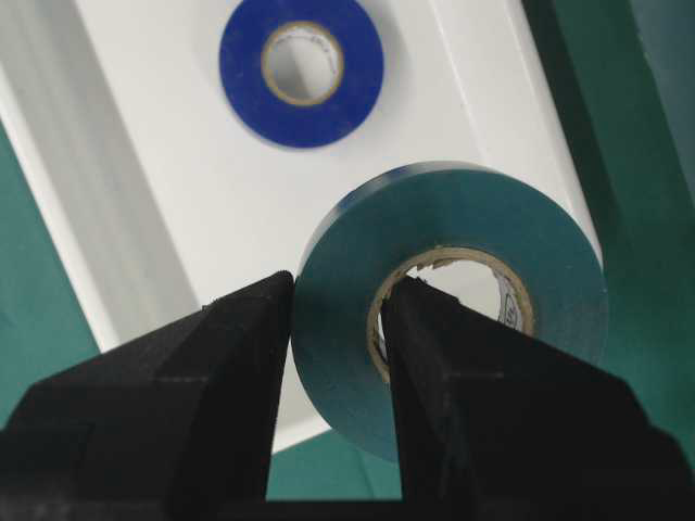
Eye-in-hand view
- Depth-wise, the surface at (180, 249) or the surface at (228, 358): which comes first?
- the surface at (228, 358)
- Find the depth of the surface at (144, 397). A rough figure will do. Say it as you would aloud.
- nine centimetres
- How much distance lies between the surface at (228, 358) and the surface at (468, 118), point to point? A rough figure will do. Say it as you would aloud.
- twenty-seven centimetres
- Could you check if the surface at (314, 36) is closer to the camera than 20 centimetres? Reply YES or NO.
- NO
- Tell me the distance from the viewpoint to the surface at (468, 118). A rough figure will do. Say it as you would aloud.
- thirty-five centimetres
